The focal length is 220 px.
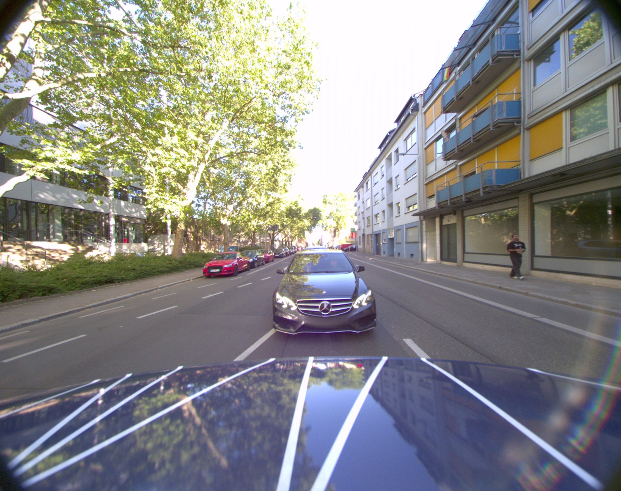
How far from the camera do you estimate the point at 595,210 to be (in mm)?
12678

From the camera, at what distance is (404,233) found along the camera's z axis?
2118cm

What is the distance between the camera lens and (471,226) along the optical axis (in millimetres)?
12751

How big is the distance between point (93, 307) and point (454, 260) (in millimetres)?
17294

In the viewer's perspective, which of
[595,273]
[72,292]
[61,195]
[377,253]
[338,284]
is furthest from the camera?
[377,253]

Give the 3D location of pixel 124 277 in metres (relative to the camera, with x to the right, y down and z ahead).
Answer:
(-8.74, 1.38, 10.18)

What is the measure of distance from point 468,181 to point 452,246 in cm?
506

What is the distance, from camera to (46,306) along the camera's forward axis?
6.79 m

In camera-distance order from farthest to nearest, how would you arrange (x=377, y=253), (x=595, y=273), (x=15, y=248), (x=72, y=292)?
(x=377, y=253)
(x=15, y=248)
(x=72, y=292)
(x=595, y=273)

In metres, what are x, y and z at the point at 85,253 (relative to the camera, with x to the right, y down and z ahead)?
(-15.90, 0.37, 15.32)

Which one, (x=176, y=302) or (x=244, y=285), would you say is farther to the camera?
(x=244, y=285)

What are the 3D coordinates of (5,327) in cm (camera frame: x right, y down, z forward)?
(-717, 185, 511)

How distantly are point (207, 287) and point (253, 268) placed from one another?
8036 millimetres

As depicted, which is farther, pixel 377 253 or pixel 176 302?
pixel 377 253

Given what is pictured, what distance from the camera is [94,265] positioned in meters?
10.0

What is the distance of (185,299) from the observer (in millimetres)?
7662

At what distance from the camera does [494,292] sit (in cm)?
768

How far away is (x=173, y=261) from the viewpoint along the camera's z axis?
46.0ft

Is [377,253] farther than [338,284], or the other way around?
[377,253]

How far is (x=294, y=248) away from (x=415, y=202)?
112 feet

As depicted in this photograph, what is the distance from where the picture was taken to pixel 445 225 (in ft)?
47.7

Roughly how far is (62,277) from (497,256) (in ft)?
60.7

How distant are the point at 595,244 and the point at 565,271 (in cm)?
919
